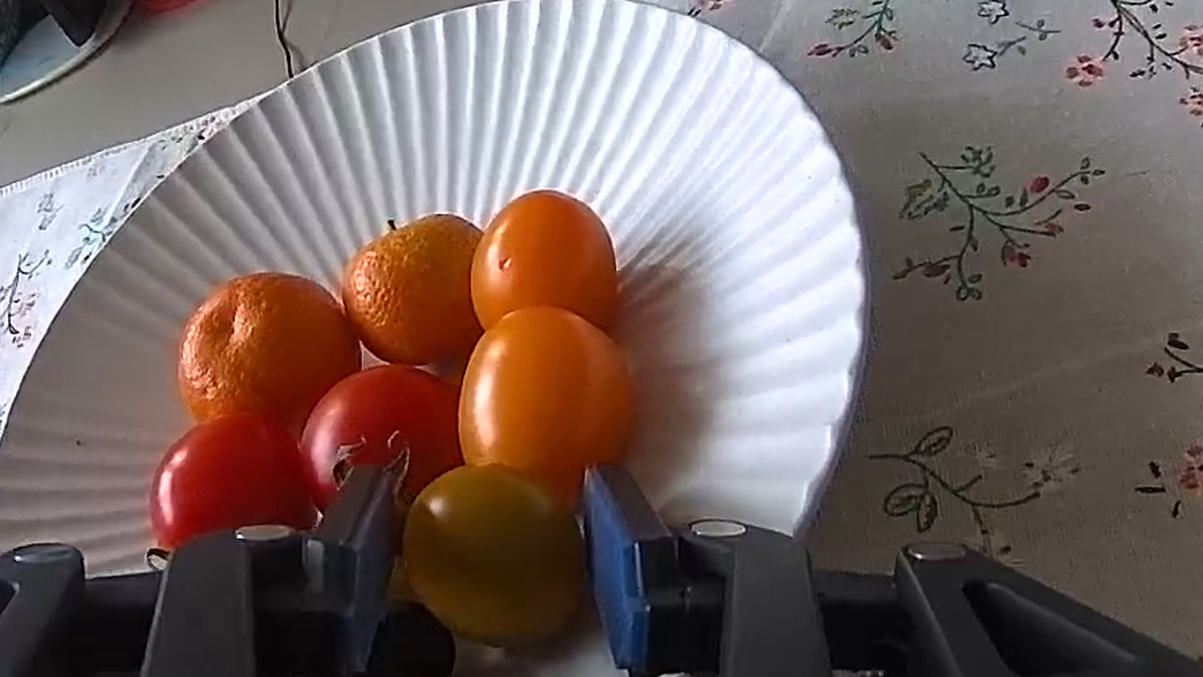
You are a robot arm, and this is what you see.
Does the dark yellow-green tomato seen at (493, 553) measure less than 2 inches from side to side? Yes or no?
Yes.
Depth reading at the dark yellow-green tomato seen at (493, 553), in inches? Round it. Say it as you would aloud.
Six inches.
